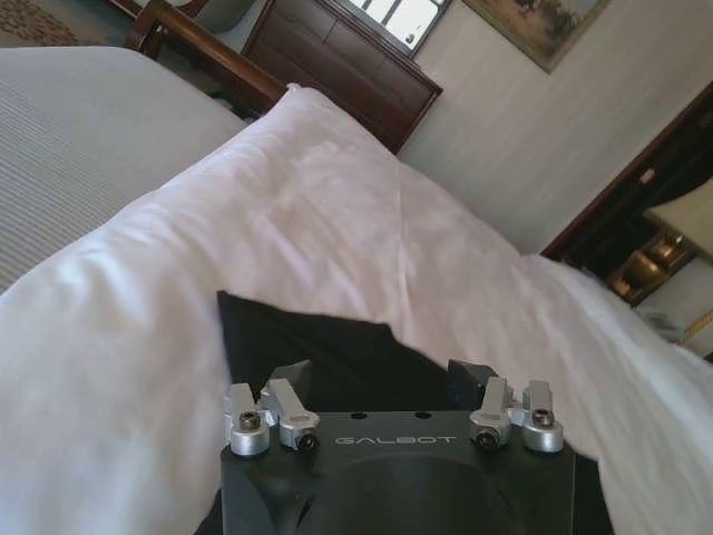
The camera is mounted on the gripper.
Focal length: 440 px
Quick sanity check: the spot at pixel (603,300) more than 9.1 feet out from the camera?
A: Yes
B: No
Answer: B: No
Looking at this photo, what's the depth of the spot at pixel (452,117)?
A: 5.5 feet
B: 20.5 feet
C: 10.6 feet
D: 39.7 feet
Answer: C: 10.6 feet
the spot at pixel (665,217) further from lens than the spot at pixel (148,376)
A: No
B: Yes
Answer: B: Yes
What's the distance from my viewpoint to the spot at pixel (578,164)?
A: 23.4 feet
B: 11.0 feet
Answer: B: 11.0 feet
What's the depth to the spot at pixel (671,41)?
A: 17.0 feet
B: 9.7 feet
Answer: B: 9.7 feet
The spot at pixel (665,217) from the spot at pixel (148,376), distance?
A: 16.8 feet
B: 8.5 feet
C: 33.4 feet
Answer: B: 8.5 feet
